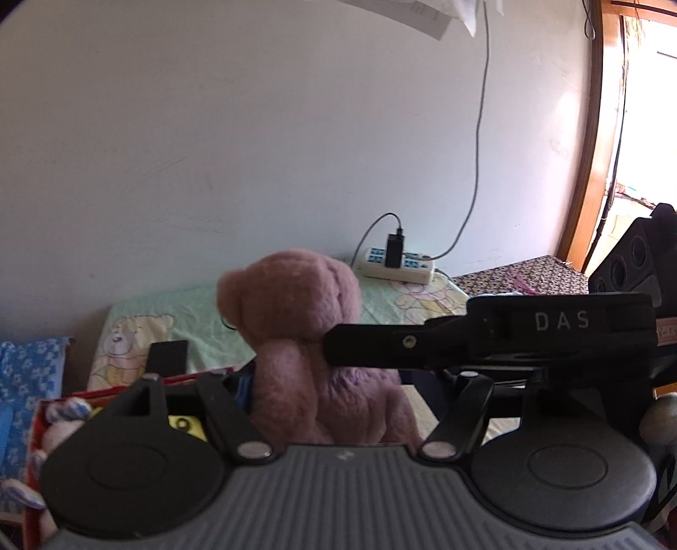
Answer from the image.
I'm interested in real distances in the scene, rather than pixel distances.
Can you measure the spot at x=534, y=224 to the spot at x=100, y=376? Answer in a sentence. The distance from the spot at x=534, y=224 to the spot at x=100, y=376 is 1382 millimeters.
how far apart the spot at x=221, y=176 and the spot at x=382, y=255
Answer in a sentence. Measured point to point, the spot at x=221, y=176 and the spot at x=382, y=255 are 395 millimeters apart.
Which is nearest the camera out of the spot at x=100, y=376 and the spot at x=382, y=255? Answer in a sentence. From the camera's viewpoint, the closer of the spot at x=100, y=376 and the spot at x=382, y=255 is the spot at x=100, y=376.
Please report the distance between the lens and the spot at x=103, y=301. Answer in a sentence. From the lens, the spot at x=103, y=301 is about 530 millimeters away.
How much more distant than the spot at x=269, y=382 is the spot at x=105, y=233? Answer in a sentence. The distance from the camera to the spot at x=105, y=233 minus the distance to the spot at x=269, y=382 comes out to 372 millimeters.
